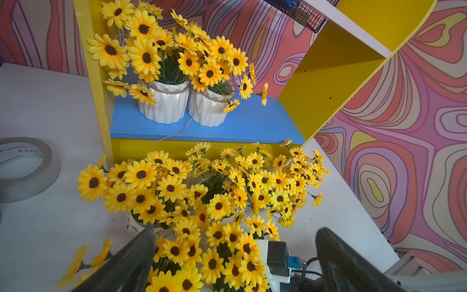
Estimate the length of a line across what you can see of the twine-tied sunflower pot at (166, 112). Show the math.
Physical size ≈ 7.5 cm
Opposite edges: (163, 123), (164, 83)
Size in the image = sqrt((164 - 163)^2 + (123 - 83)^2) = 40 px
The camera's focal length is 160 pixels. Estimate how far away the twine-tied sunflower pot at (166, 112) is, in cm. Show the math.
Depth = focal length * physical size / size in the image = 160 * 7.5 / 40 = 30.0 cm
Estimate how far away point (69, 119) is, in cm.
40.0
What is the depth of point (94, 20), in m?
0.170
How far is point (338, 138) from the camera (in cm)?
82.1
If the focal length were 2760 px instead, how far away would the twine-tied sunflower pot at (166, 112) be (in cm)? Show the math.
Depth = focal length * physical size / size in the image = 2760 * 7.5 / 40 = 517.5 cm
